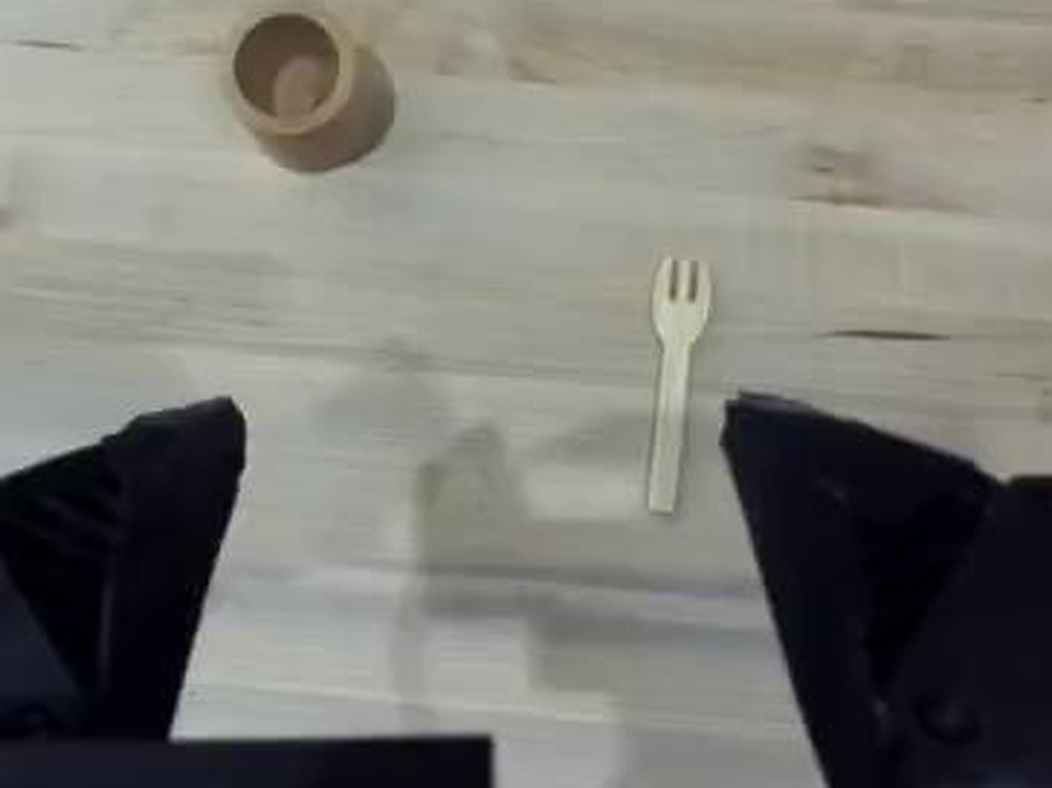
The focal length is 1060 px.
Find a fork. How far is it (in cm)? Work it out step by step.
Pixel: (685, 282)
Opposite edges: (676, 503), (683, 262)
Apparent size = √((683 - 676)² + (503 - 262)²) = 241 px
Real size ≈ 10.7 cm
Depth = focal length × real size / apparent size = 1060 × 10.7 / 241 = 47.1 cm
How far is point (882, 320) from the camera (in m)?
0.473
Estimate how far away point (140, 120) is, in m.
0.490
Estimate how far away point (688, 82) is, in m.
0.486
